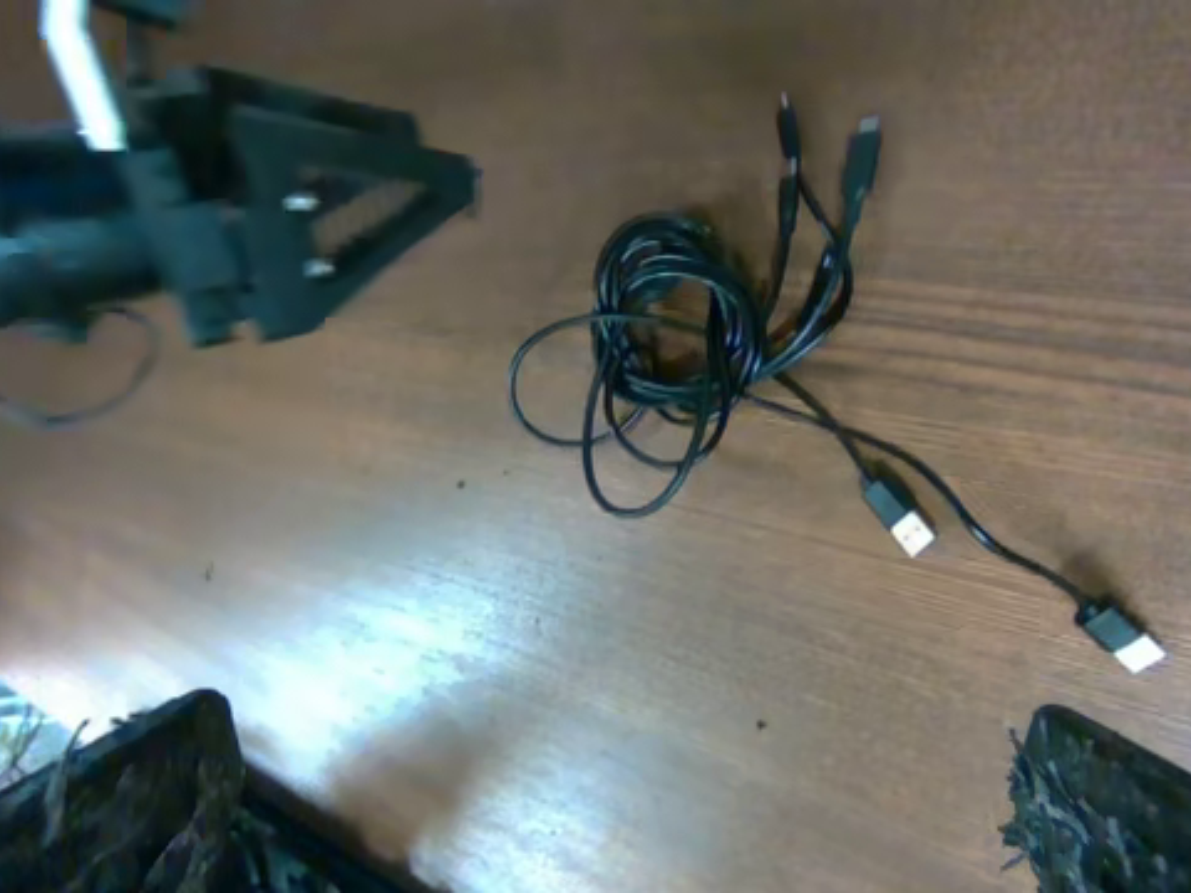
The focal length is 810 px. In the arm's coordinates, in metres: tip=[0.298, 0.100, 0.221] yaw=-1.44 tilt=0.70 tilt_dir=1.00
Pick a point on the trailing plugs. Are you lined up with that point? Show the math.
Trailing plugs: pixel (904, 527)
Where the gripper would land if it went straight down: (985, 546)
Error right in the image ~ -0.027 m
Error up in the image ~ 0.006 m
Image right, in the arm's axes = (cos(yaw), sin(yaw)) = (cos(-1.44), sin(-1.44)) = (0.130, -0.991)
Image up, in the arm's axes = (-sin(yaw), cos(yaw)) = (0.991, 0.130)
Move = error right * image right + error up * image up = -0.027 * (0.130, -0.991) + 0.006 * (0.991, 0.130) = (0.002, 0.028) m
New position = tip + move = (0.298, 0.100) + (0.002, 0.028) = (0.300, 0.128) m
Distance to move = sqrt(0.002**2 + 0.028**2) = 0.028 m
Lined up (within 0.02 m)? 0.028 >= 0.02, so no
